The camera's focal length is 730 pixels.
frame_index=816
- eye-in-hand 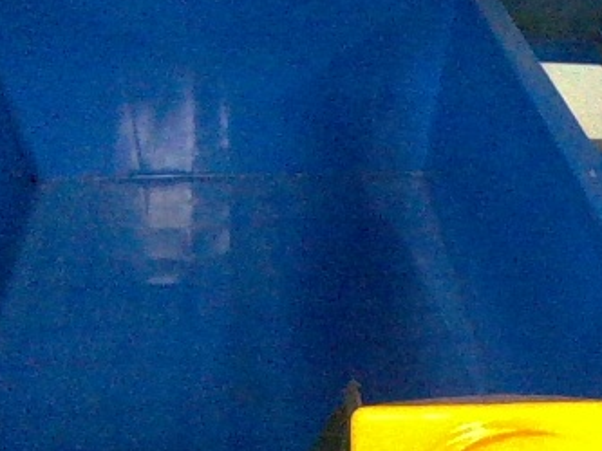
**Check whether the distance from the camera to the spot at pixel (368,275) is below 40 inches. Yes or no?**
Yes.

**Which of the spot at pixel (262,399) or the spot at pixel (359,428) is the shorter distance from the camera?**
The spot at pixel (359,428) is nearer the lens.

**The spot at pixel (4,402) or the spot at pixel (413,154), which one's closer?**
It looks like the spot at pixel (4,402) is nearer.

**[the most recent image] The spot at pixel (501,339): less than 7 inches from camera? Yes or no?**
No.

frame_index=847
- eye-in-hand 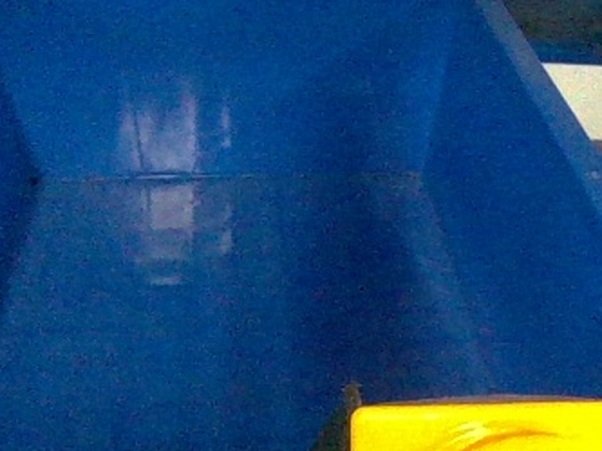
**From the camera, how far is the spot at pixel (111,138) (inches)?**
It's roughly 23.2 inches from the lens.

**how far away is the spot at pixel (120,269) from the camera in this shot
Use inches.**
20.6 inches, roughly.

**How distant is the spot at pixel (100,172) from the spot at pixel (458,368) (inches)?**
About 12.7 inches, straight-line.

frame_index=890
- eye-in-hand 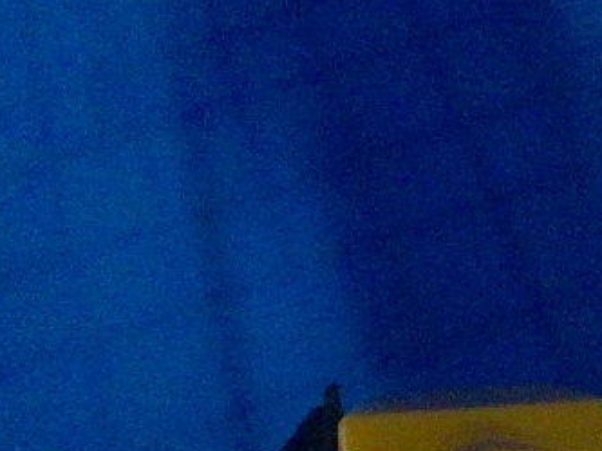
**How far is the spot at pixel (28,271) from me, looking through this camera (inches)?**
Its depth is about 9.7 inches.

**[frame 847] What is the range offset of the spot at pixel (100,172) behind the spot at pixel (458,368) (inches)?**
I'd say 5.9 inches.

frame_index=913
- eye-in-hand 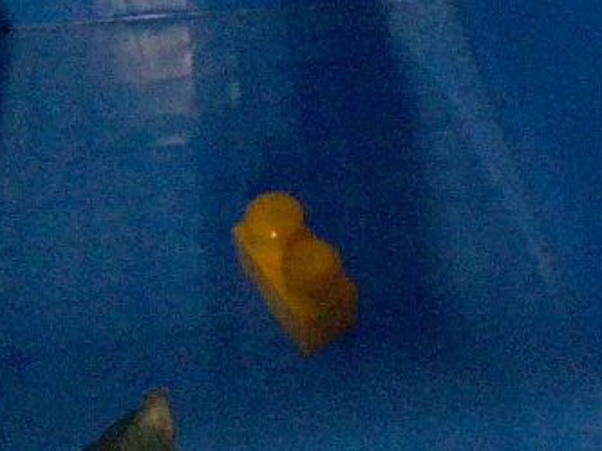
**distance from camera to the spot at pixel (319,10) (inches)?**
The camera is 20.8 inches from the spot at pixel (319,10).

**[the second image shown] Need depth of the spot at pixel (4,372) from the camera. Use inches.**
Approximately 17.9 inches.

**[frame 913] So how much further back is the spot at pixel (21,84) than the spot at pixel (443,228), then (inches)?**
It's 3.4 inches farther away.

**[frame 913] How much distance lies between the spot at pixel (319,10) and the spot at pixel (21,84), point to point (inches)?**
Just about 7.9 inches.

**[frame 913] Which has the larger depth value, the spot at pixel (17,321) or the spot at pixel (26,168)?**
Probably the spot at pixel (26,168).

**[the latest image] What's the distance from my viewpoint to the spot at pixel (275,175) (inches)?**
The camera is 17.3 inches from the spot at pixel (275,175).

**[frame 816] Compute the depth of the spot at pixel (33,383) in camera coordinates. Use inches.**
Around 17.7 inches.

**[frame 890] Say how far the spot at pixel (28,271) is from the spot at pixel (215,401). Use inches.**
Around 3.1 inches.

